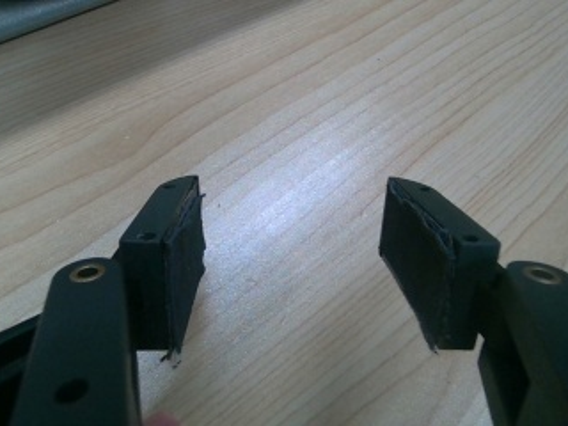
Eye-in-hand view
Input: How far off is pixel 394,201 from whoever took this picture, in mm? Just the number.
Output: 101
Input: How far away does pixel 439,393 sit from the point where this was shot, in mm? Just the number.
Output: 122
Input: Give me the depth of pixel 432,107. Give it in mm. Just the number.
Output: 177
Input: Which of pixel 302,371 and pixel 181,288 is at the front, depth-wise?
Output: pixel 181,288
